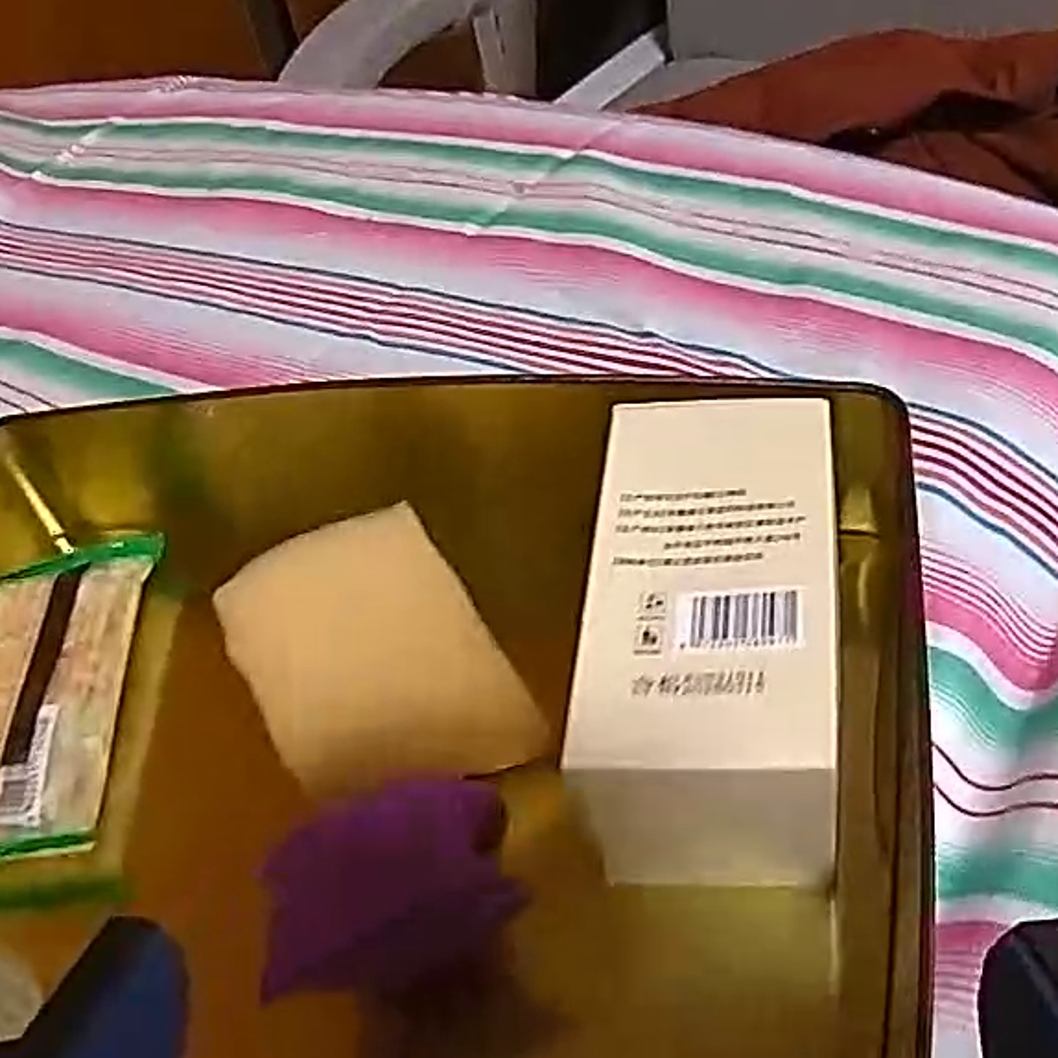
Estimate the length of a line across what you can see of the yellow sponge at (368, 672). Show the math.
Actual size ~ 5.4 cm
Edge pixels: (265, 732), (476, 611)
Size in pixels = sqrt((476 - 265)**2 + (732 - 611)**2) = 243 px
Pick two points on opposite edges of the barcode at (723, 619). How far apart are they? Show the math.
Actual size ~ 2.3 cm
Edge pixels: (678, 621), (800, 617)
Size in pixels = sqrt((800 - 678)**2 + (621 - 617)**2) = 122 px
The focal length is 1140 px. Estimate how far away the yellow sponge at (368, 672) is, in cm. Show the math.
Depth = focal length * actual size / size in pixels = 1140 * 5.4 / 243 = 25.3 cm
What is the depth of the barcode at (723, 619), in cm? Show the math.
Depth = focal length * actual size / size in pixels = 1140 * 2.3 / 122 = 21.5 cm
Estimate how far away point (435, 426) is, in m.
0.29
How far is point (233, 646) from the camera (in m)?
0.26
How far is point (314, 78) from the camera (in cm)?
64.4
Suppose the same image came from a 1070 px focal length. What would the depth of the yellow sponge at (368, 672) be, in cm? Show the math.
Depth = focal length * actual size / size in pixels = 1070 * 5.4 / 243 = 23.8 cm
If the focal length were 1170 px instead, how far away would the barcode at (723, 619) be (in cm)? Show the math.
Depth = focal length * actual size / size in pixels = 1170 * 2.3 / 122 = 22.1 cm
